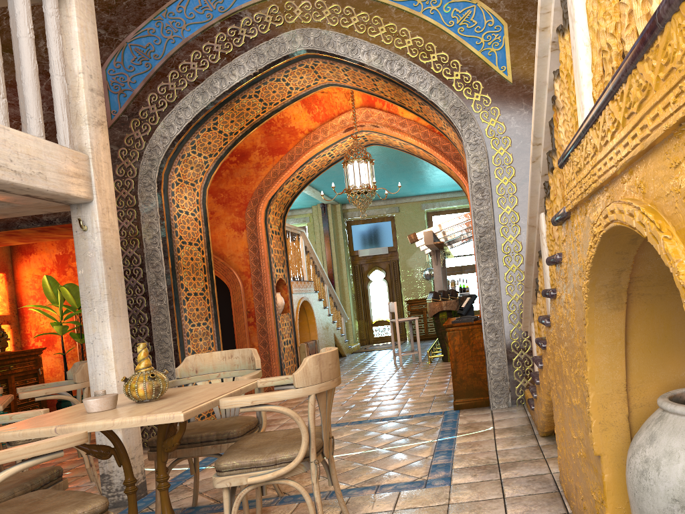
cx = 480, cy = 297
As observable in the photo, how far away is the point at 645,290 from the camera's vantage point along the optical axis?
7.42 ft

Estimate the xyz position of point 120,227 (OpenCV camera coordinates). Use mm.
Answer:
(-4210, -817, 6656)

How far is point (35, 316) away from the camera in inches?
388

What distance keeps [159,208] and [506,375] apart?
453 cm

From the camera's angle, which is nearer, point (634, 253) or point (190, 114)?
point (634, 253)

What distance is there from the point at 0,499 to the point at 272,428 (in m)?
4.14

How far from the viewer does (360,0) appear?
6.64m

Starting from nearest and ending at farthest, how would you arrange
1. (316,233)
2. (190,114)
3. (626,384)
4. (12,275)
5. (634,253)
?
(634,253)
(626,384)
(190,114)
(12,275)
(316,233)

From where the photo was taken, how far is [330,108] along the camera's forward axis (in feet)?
31.6

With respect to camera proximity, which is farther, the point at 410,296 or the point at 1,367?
the point at 410,296

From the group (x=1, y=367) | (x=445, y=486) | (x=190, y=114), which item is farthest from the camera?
(x=1, y=367)

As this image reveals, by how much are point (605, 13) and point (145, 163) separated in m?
6.37

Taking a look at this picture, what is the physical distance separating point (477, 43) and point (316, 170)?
16.6 ft

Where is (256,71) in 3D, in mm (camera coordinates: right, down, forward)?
(-2627, -2610, 6585)

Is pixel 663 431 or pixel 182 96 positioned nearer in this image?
pixel 663 431

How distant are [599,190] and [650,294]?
1.79ft

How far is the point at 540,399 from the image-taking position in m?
4.88

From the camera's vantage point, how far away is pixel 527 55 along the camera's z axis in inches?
262

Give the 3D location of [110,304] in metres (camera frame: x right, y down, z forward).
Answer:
(-2.98, 0.05, 4.60)

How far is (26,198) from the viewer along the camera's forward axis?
4.18 meters

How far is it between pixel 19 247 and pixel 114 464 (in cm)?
761

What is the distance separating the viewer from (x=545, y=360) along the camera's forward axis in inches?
162

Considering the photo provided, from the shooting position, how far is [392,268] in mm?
17766
